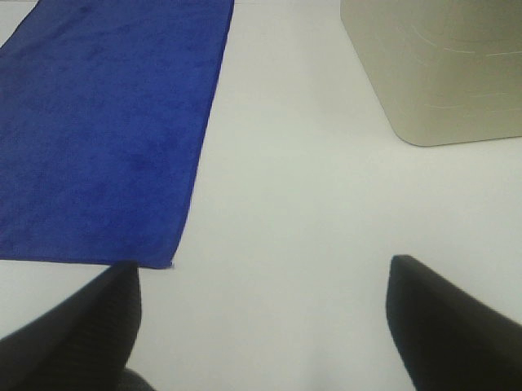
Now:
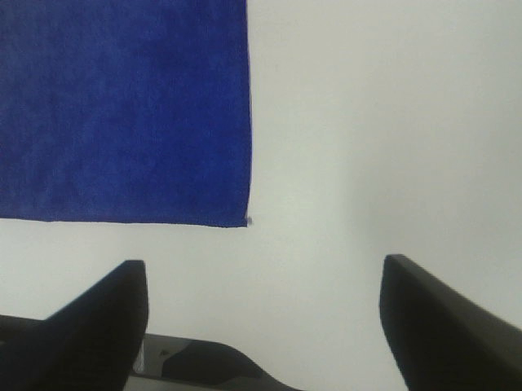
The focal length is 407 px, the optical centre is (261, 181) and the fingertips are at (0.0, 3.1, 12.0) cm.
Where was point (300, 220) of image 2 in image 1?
[212, 267]
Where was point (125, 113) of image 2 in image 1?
[98, 190]
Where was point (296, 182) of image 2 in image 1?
[213, 242]
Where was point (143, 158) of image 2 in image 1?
[101, 218]
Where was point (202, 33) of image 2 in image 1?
[170, 155]
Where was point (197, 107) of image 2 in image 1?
[154, 192]
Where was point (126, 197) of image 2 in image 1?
[74, 244]
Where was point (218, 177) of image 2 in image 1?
[156, 234]
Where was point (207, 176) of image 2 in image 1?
[148, 233]
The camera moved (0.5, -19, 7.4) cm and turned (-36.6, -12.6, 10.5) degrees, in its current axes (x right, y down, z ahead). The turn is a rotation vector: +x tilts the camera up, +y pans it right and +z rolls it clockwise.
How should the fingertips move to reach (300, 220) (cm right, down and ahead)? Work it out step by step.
Same point in image 1: (212, 267)
Lens distortion: small
With the camera's turn undone = (212, 267) rotated by (36.6, 12.6, -10.5) degrees = (296, -6)
Parallax in y = -6 − 220 = -226 px
Pixels from centre = -6 − 181 = -187 px
Depth = (focal length × move down − pixels from centre × move ahead) ÷ parallax = (407 × (-19) − (-187) × 7.4) ÷ (-226) = (-7733 − (-1383.8)) ÷ (-226) = -6349.2 ÷ (-226) = 28.1 cm
Right of the camera = (x − centre x) × depth ÷ focal length = (300 − 261) × 28.1 ÷ 407 = 2.7 cm
Down from the camera = (y − centre y) × depth ÷ focal length = (220 − 181) × 28.1 ÷ 407 = 2.7 cm
From the fingertips = (right, down, depth) − fingertips = (2.7, 2.7, 28.1) − (0.0, 3.1, 12.0) = (2.7, -0.4, 16.1) cm
Between the fingers? no
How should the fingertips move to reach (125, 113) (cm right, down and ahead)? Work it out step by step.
Same point in image 1: (98, 190)
Lens distortion: small
With the camera's turn undone = (98, 190) rotated by (36.6, 12.6, -10.5) degrees = (155, -68)
Parallax in y = -68 − 113 = -181 px
Pixels from centre = -68 − 181 = -249 px
Depth = (focal length × move down − pixels from centre × move ahead) ÷ parallax = (407 × (-19) − (-249) × 7.4) ÷ (-181) = (-7733 − (-1842.6)) ÷ (-181) = -5890.4 ÷ (-181) = 32.5 cm
Right of the camera = (x − centre x) × depth ÷ focal length = (125 − 261) × 32.5 ÷ 407 = -10.9 cm
Down from the camera = (y − centre y) × depth ÷ focal length = (113 − 181) × 32.5 ÷ 407 = -5.4 cm
From the fingertips = (right, down, depth) − fingertips = (-10.9, -5.4, 32.5) − (0.0, 3.1, 12.0) = (-10.9, -8.5, 20.5) cm
Between the fingers? no
